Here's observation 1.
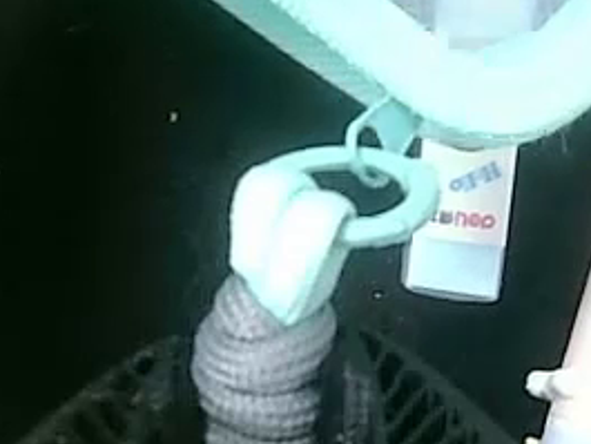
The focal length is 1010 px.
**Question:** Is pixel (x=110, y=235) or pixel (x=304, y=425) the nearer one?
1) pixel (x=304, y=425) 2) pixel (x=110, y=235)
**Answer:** 1

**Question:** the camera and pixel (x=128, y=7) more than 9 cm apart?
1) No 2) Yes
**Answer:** 2

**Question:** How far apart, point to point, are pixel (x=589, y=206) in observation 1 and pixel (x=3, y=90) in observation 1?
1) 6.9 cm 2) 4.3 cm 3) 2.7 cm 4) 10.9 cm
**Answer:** 4

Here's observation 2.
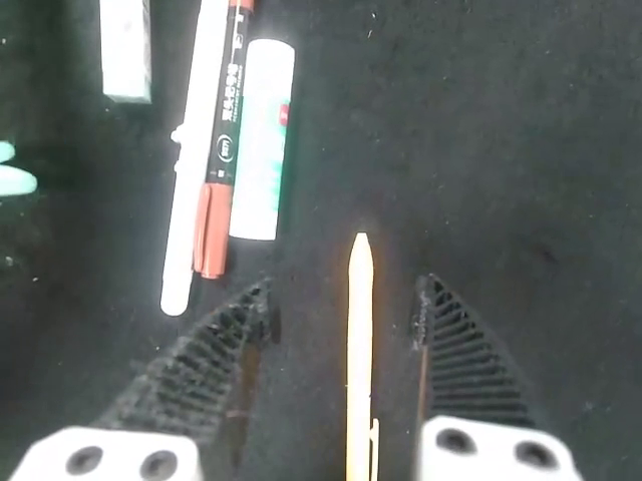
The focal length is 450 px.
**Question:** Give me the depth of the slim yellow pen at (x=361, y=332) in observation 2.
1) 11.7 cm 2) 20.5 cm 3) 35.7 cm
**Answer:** 2

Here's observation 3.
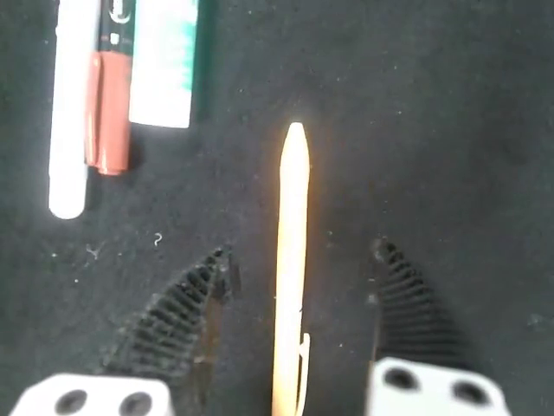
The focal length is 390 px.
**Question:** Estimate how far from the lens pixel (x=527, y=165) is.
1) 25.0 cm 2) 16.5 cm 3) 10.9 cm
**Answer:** 2

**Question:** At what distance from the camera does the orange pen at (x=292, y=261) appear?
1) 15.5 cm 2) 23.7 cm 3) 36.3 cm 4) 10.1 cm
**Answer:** 1

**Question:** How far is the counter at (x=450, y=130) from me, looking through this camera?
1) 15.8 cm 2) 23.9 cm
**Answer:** 1

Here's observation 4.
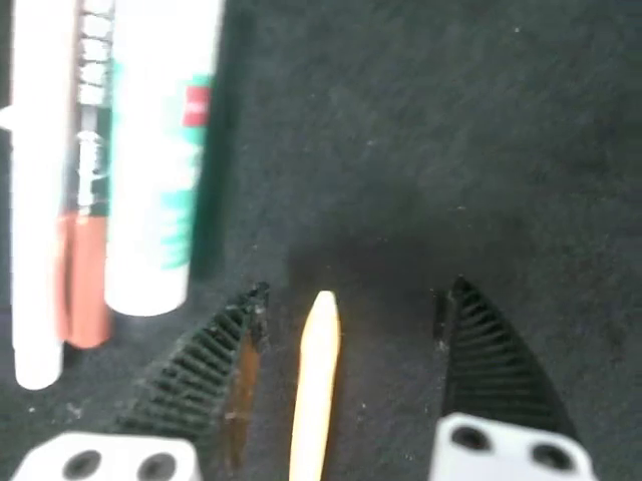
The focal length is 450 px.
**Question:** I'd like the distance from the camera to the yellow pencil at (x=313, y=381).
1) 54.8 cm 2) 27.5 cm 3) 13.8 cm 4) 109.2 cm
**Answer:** 3

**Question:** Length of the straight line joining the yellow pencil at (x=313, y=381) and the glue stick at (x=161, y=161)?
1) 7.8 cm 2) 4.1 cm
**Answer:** 1

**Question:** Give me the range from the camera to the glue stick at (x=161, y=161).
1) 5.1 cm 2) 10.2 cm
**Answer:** 2

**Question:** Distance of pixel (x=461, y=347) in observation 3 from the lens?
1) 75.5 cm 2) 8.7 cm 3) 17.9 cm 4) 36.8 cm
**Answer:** 2

